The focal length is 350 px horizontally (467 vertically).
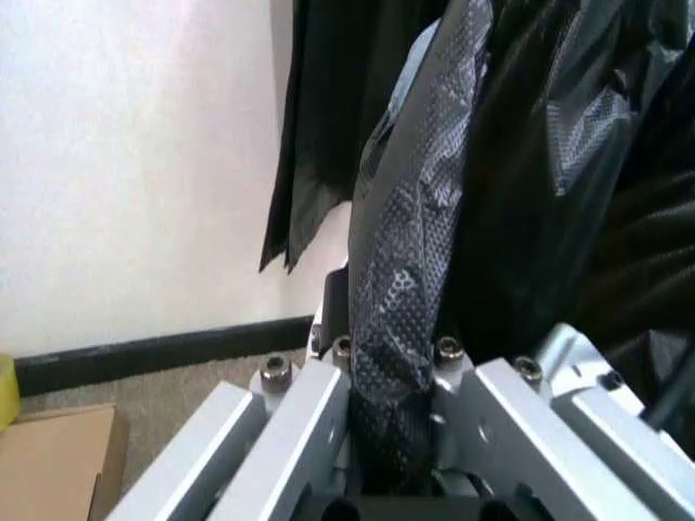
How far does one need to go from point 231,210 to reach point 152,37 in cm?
16.3

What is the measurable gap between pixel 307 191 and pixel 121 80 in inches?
8.18

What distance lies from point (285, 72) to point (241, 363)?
340mm

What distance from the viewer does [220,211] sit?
1.462 feet

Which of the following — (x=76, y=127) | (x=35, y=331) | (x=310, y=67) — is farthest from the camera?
(x=35, y=331)

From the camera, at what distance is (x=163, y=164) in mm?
399

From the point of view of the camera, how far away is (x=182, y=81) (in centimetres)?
36.6

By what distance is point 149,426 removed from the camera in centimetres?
48.3

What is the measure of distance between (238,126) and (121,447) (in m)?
0.335

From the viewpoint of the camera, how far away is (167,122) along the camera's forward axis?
38.0 centimetres

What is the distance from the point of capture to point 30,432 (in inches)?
15.77

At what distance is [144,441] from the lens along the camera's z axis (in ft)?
1.539

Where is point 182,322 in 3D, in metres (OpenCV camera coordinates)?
(-0.236, 0.064, 0.511)

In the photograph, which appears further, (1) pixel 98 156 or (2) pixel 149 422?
(2) pixel 149 422

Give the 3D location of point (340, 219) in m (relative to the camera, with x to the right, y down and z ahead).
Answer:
(-0.007, -0.047, 0.502)

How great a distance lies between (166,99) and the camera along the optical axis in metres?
0.369

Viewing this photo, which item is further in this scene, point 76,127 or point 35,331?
point 35,331

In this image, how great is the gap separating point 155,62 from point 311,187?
0.606 feet

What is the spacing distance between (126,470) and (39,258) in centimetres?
22.0

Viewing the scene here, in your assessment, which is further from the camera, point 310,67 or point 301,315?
point 301,315

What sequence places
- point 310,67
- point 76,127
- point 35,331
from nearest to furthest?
point 310,67 → point 76,127 → point 35,331

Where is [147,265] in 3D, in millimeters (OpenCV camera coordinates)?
(-255, 1, 450)

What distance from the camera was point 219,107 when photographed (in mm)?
388
